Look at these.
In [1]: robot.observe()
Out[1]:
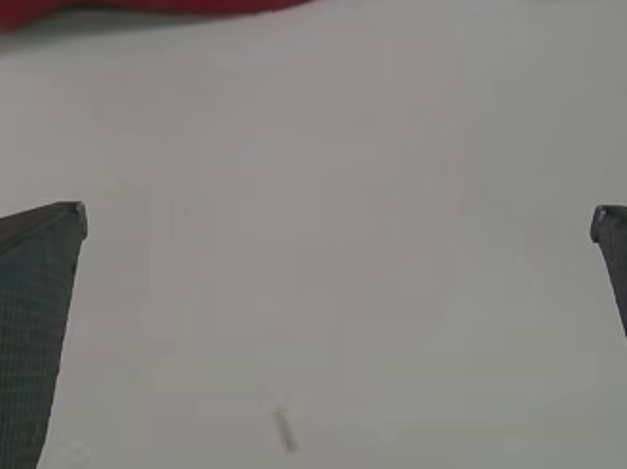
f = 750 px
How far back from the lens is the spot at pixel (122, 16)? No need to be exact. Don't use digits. Three hundred ten millimetres.
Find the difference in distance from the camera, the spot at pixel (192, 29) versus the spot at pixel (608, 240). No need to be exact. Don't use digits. Two hundred seven millimetres.
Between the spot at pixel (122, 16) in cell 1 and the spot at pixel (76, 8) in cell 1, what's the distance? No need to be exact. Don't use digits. Twenty-one millimetres.
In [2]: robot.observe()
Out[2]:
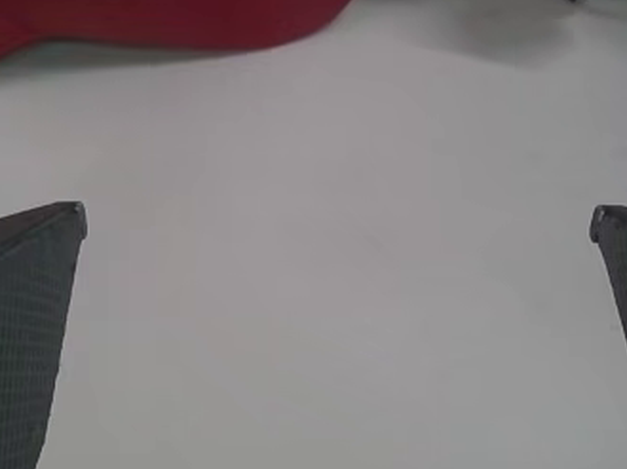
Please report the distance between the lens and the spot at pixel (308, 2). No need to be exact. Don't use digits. Three hundred ten millimetres.
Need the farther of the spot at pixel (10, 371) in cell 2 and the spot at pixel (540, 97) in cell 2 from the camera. The spot at pixel (540, 97) in cell 2.
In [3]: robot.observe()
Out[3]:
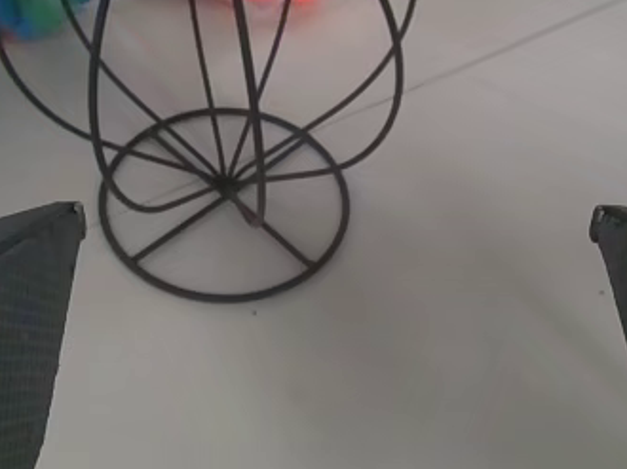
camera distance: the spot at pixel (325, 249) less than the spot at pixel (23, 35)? Yep.
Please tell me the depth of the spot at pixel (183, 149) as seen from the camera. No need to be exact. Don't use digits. Three hundred ninety-one millimetres.
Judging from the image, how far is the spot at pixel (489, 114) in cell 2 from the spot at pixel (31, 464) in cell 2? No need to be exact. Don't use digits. Two hundred thirty-seven millimetres.
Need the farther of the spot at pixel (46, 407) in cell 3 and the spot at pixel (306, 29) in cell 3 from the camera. The spot at pixel (306, 29) in cell 3.
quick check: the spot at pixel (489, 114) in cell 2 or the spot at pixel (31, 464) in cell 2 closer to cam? The spot at pixel (31, 464) in cell 2.
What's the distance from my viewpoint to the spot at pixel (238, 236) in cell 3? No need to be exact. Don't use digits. Three hundred sixty-two millimetres.
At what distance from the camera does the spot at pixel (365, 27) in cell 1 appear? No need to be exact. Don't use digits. Three hundred eleven millimetres.
